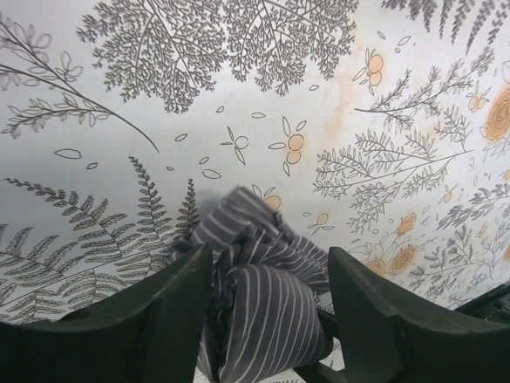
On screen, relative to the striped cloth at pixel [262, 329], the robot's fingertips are higher.
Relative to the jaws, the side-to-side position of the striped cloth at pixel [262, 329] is 0.3 centimeters left.
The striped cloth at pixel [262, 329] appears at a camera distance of 16.4 centimeters.
